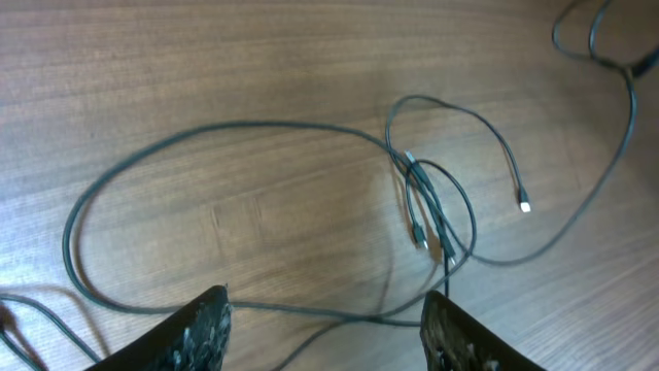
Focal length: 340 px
Robot, is the small plug located at column 417, row 231 under 10 cm from your finger tips?
No.
